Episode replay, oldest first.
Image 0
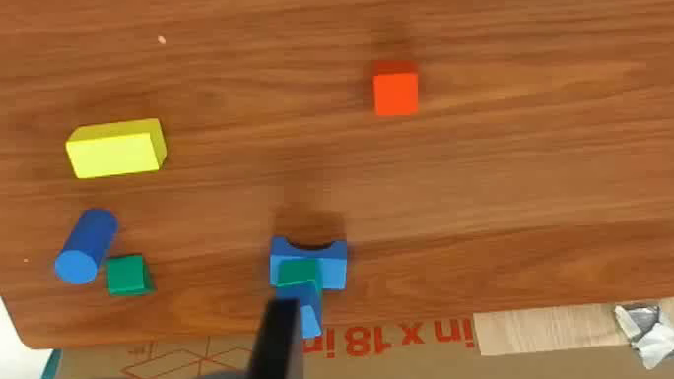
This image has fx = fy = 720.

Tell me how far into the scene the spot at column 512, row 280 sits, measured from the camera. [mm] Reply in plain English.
Depth: 603 mm.

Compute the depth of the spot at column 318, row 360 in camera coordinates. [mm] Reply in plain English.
About 630 mm.

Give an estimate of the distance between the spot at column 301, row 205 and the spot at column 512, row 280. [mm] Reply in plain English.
Estimated: 191 mm.

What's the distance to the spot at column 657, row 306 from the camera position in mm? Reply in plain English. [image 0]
611 mm or so.

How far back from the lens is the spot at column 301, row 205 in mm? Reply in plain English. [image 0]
Maybe 572 mm.

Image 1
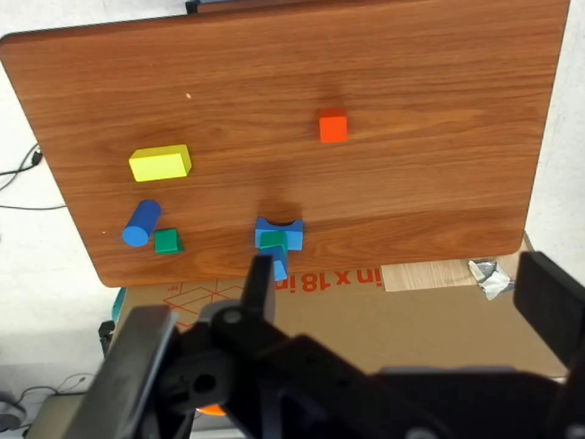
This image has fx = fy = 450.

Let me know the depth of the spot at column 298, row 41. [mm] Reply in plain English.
I'd estimate 465 mm.

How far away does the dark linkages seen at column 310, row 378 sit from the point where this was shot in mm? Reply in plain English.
It's 85 mm away.

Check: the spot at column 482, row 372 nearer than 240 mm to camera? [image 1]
Yes.

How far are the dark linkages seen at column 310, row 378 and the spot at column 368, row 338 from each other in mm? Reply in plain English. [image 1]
Around 518 mm, point to point.

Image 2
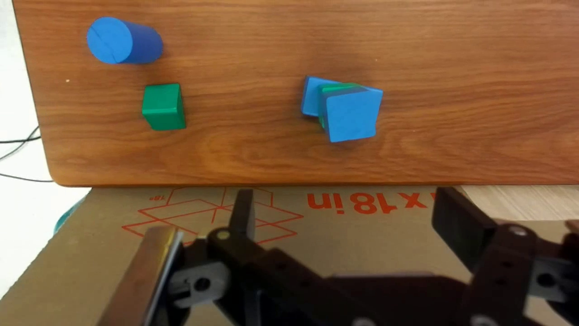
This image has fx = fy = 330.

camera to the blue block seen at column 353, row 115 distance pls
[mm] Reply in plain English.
Roughly 215 mm from the viewpoint.

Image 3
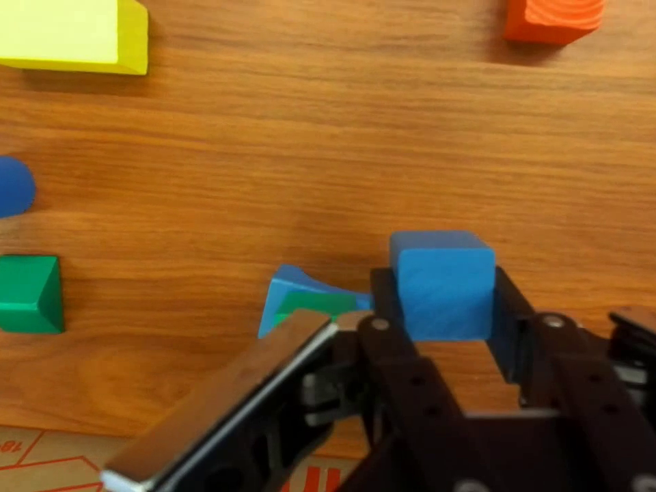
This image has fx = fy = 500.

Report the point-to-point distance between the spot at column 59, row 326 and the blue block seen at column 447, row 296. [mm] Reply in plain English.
Straight line: 200 mm.

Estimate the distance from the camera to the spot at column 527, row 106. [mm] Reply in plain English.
Estimated at 221 mm.

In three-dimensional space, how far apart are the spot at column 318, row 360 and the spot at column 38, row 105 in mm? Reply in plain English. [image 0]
Around 302 mm.

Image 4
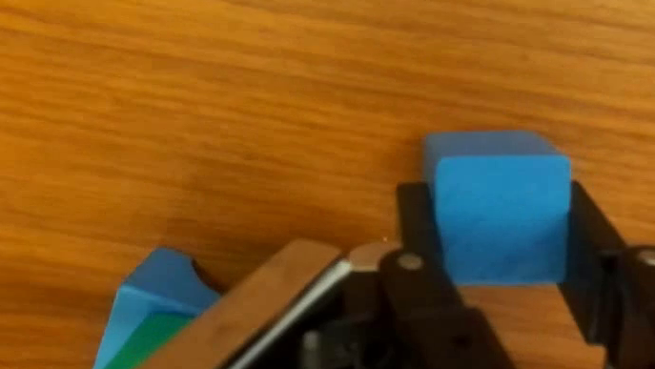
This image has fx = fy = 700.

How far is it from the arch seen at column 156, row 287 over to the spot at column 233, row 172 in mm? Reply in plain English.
Around 36 mm.

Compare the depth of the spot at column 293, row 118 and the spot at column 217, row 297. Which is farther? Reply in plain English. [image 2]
The spot at column 293, row 118 is the more distant one.

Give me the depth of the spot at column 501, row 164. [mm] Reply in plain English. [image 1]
Roughly 534 mm.

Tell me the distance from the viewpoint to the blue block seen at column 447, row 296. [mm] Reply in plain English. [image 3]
Somewhere near 158 mm.

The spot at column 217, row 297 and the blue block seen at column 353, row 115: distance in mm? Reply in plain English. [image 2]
That's roughly 143 mm.

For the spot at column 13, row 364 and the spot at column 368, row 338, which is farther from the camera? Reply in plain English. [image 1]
Looks like the spot at column 13, row 364.

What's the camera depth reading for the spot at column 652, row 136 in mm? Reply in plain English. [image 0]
It's 534 mm away.

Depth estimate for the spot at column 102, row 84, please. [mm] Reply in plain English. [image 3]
About 239 mm from the camera.

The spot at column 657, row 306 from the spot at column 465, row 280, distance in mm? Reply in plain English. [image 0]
They're about 173 mm apart.

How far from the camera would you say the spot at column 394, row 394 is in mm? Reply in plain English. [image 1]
78 mm.

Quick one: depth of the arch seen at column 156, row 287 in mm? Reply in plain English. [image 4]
Approximately 172 mm.

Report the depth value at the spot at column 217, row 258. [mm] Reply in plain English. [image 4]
Maybe 195 mm.

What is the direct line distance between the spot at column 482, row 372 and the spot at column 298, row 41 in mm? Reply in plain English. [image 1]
About 431 mm.

